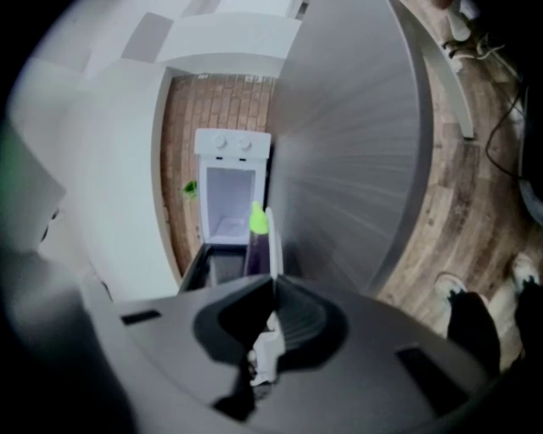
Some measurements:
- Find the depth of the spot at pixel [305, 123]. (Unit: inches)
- 6.5 in
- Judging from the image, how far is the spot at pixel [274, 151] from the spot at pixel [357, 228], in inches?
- 14.7 in
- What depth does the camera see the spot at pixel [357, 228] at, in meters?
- 0.082 m
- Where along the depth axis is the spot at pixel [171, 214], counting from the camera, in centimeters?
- 77.1 cm
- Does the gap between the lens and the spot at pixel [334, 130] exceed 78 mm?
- yes
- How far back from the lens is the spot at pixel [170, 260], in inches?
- 30.9 in
